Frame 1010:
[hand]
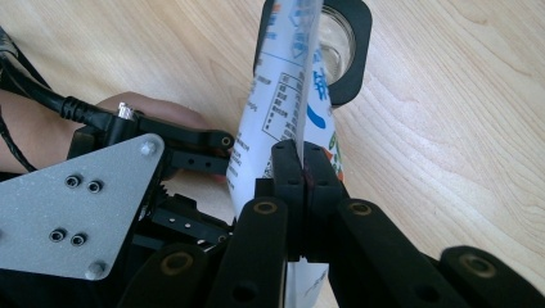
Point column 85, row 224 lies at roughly 115 mm from the camera.
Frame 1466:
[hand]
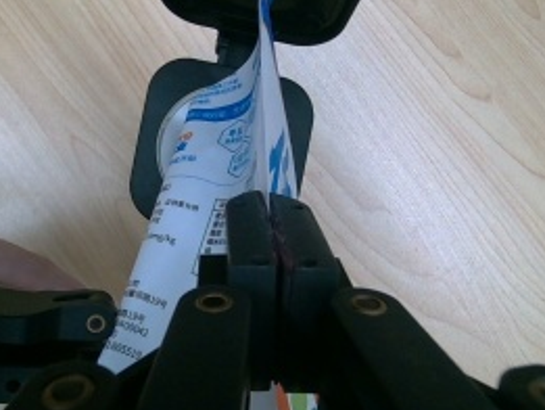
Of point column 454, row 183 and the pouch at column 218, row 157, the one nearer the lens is the pouch at column 218, row 157.
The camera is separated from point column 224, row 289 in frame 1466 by 76 mm.
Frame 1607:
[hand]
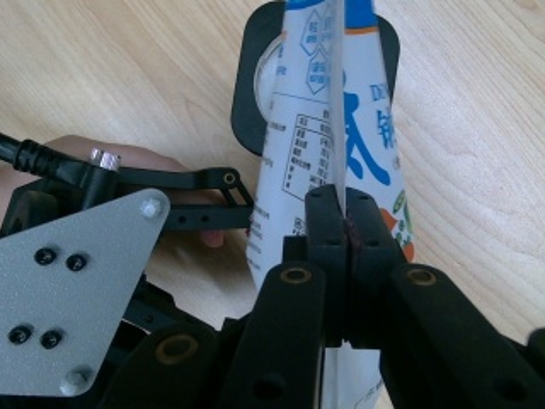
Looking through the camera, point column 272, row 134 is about 137 mm away.
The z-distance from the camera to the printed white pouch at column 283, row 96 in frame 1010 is 113 mm.
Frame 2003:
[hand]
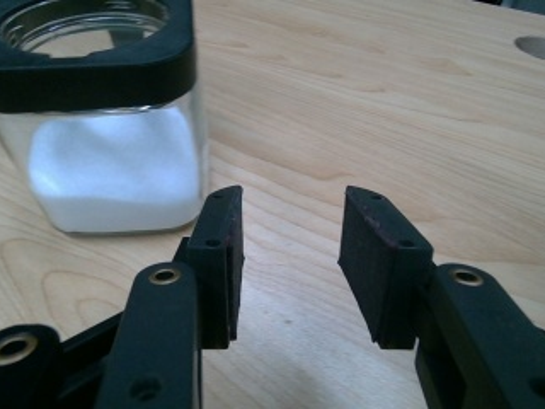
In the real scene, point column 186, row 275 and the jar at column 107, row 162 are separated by 93 mm, point to point.
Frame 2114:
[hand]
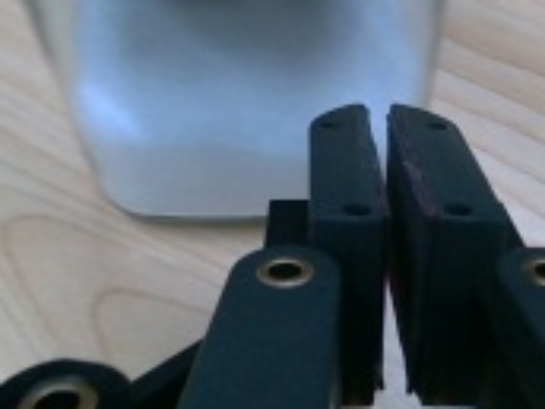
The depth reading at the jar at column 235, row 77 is 122 mm.
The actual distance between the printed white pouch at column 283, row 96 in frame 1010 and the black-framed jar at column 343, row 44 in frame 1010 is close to 125 mm.
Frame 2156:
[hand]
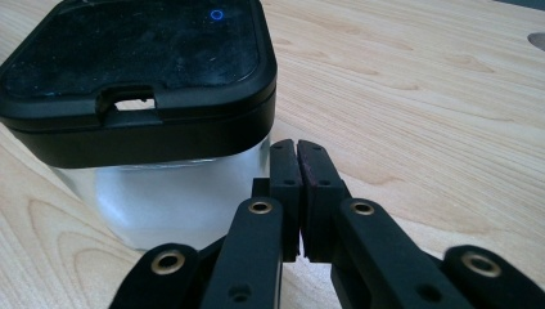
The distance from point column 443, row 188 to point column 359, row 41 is 165 mm.
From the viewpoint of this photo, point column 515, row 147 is 176 mm away.
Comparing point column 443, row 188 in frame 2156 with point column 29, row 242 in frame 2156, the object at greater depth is point column 443, row 188 in frame 2156.
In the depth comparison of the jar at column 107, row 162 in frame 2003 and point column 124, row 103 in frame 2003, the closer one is point column 124, row 103 in frame 2003.
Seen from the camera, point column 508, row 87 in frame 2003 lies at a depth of 269 mm.
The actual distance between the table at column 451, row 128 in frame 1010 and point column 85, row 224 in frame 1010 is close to 294 mm.
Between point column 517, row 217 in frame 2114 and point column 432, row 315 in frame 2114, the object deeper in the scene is point column 517, row 217 in frame 2114.
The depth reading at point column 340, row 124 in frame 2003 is 229 mm.
